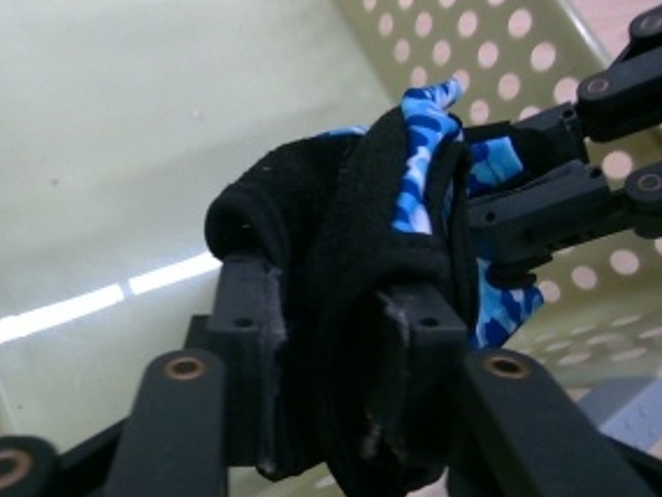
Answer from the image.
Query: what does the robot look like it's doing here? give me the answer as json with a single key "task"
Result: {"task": "handling a fabric item over a basket using two grippers"}
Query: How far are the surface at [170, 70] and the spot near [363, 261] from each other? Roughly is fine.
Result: 15 centimeters
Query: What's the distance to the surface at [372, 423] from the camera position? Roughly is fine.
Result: 9 centimeters
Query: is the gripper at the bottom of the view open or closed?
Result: it's closed on some black fabric.
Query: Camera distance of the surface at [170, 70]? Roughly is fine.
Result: 20 centimeters
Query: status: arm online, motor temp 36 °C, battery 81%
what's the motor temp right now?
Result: the motor temp is 36 °C.
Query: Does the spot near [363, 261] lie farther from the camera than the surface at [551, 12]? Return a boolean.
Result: false
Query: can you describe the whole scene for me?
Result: two dark robot grippers, one at the bottom and one coming in from the right, are at a bunched-up piece of fabric that's black with some blue camo-style patterning. behind it is a pale greenish basket with rows of round holes in its side. a bright streak of reflected light runs across the smooth part of the basket on the left.
